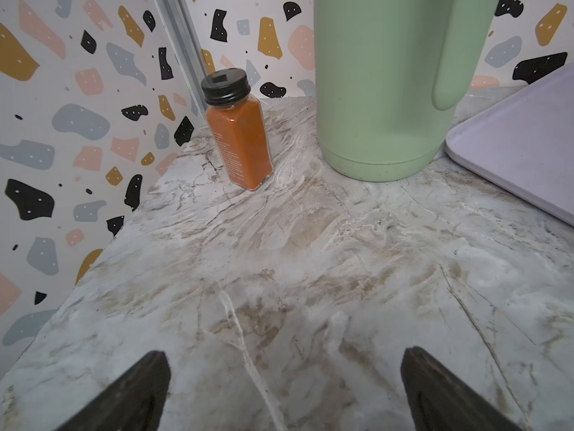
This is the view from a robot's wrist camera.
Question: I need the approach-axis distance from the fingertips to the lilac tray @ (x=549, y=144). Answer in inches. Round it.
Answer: 8

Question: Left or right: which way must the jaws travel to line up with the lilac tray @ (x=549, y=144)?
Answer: right

